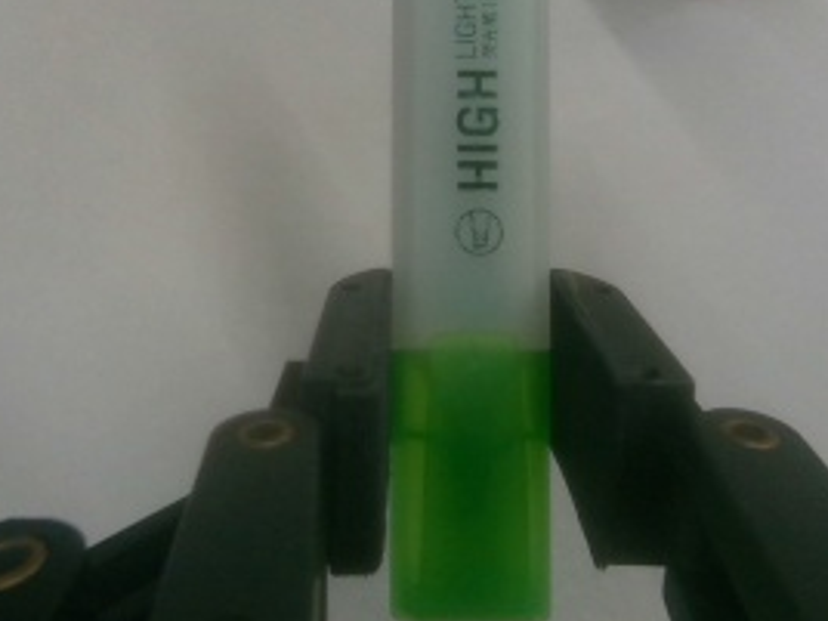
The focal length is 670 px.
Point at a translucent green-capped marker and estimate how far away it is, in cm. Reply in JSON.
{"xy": [471, 576], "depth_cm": 7.8}
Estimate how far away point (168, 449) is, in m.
0.146
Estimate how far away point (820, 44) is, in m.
0.249
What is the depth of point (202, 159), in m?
0.174
